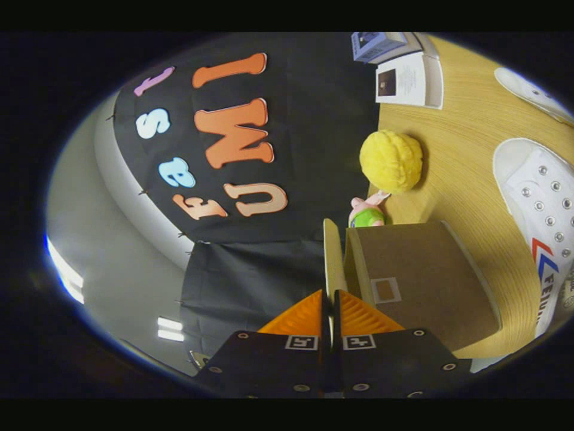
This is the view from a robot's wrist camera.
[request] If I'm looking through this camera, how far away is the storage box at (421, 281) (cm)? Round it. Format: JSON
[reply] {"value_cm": 15}
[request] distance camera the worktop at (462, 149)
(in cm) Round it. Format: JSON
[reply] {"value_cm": 18}
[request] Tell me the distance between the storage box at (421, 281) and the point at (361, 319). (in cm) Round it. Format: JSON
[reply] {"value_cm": 12}
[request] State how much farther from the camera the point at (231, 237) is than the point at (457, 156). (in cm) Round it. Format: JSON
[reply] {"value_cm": 109}
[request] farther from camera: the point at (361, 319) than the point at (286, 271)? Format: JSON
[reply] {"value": false}
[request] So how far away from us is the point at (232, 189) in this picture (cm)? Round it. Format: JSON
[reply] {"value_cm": 93}
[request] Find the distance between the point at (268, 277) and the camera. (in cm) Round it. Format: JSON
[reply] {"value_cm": 116}
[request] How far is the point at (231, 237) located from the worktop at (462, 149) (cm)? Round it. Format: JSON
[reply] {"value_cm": 130}
